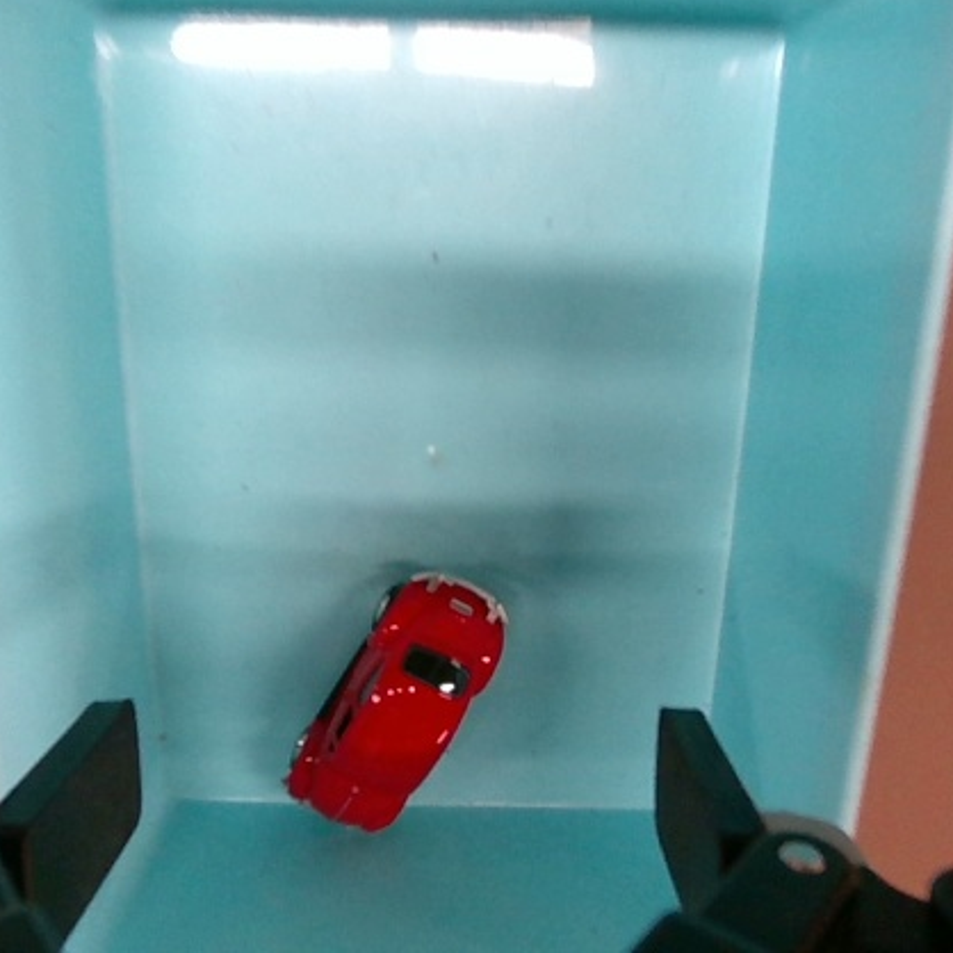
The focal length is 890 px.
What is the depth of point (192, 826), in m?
0.354
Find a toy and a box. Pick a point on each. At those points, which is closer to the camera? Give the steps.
Toy: pixel (402, 698), depth: about 29.9 cm
Box: pixel (14, 359), depth: about 25.1 cm
Depths: 25.1 < 29.9
Closer: box
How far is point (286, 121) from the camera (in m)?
0.294
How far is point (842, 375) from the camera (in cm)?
25.9
